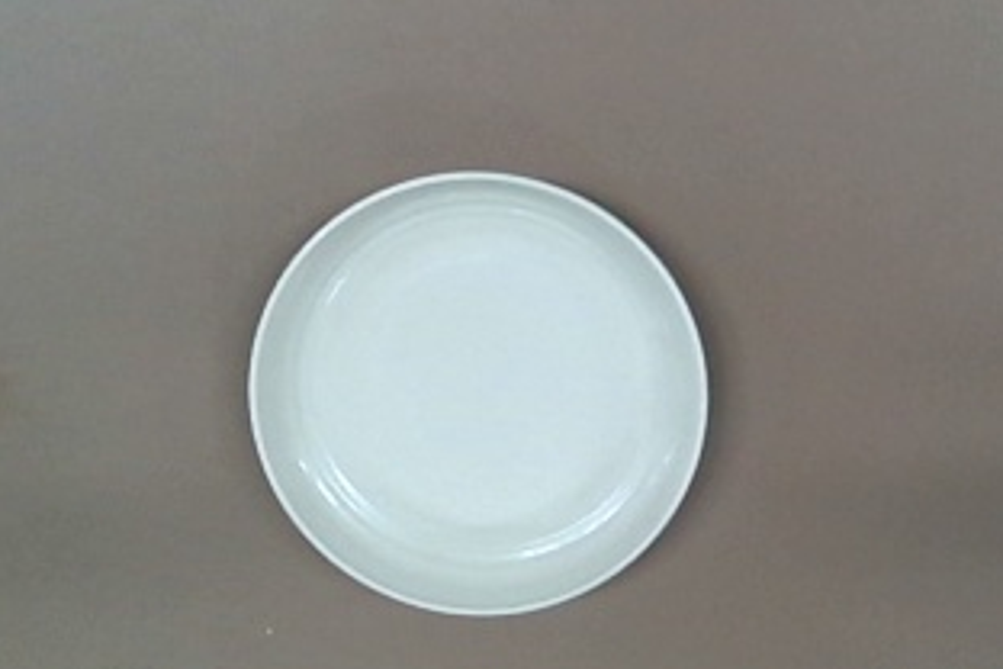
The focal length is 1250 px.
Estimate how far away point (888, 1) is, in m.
0.533
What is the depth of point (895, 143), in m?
0.542
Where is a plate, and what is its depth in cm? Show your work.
Pixel: (477, 397)
Endpoints: (249, 394), (705, 394)
Size in pixels = 705 - 249 = 456 px
Real size: about 19.9 cm
Depth = focal length * real size / size in pixels = 1250 * 19.9 / 456 = 54.6 cm
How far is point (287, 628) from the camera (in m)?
0.585
